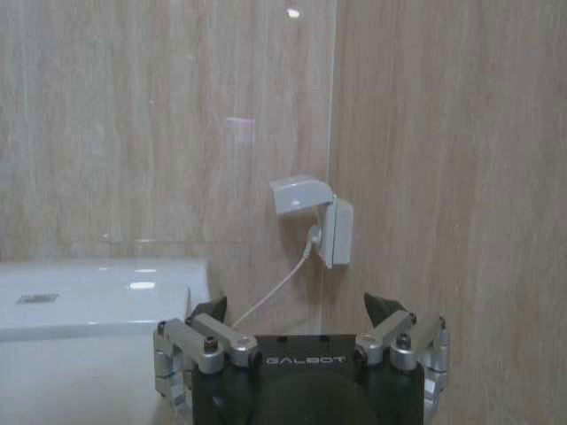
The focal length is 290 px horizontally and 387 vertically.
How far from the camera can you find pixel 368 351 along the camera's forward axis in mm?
115

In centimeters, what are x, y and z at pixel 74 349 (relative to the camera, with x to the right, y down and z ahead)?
(-19.4, 9.0, 25.9)

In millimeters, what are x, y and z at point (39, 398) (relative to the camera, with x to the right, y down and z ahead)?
(-196, 107, 224)

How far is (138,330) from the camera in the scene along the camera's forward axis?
0.285 metres

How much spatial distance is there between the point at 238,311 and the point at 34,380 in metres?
0.385

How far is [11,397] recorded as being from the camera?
22.1 cm

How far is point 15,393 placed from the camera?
0.734 ft

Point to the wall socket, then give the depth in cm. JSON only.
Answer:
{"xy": [341, 234], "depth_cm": 46.5}

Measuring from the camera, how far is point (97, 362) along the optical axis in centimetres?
25.7

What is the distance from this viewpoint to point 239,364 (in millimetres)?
113

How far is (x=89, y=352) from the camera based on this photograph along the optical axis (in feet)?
0.847

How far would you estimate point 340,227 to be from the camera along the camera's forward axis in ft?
1.520
